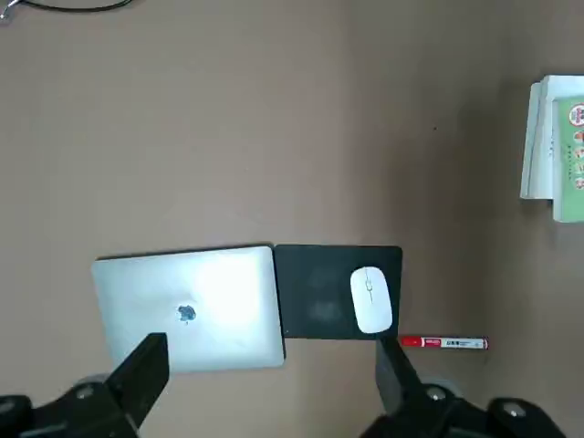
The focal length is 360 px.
So is the spot at 177,180 further from the camera than 400 mm, would you say?
yes
So is the spot at 499,245 further from the camera than 300 mm, would you say?
yes
So is the spot at 251,46 further from the camera than 260 mm, would you say?
yes
So is the spot at 341,333 further from the camera than 400 mm, would you say?
yes
So is the spot at 442,402 further from the camera than 200 mm, would you say?
no
So is the spot at 426,373 further from the camera than 400 mm, would you say?
yes
From this vantage point, how far off is the spot at 15,136? Answer in a sentence.
Relative to the camera, the spot at 15,136 sits at a depth of 570 mm.
what's the real distance the spot at 426,373 to the spot at 251,46
Answer in a sentence.
The vector from the spot at 426,373 to the spot at 251,46 has a length of 607 mm.
